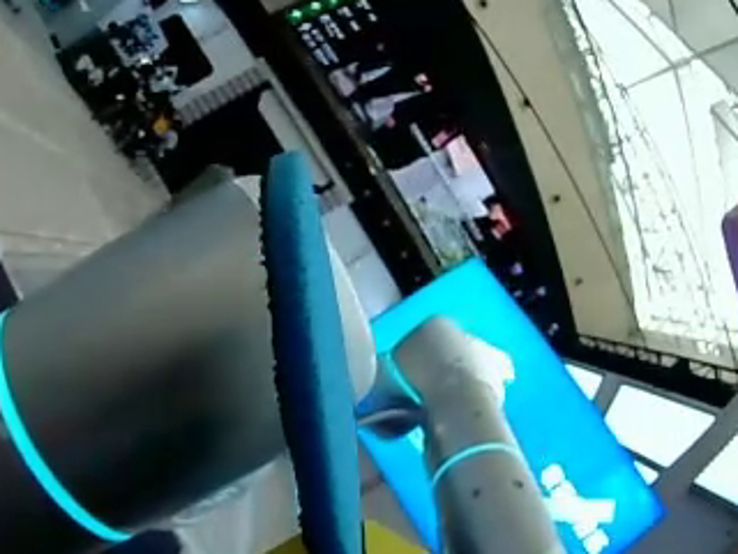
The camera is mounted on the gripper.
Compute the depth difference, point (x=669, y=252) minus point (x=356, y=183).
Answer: -8.3 feet
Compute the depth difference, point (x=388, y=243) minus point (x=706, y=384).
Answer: 13.1 feet
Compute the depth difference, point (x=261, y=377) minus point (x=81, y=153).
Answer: -14.6 feet
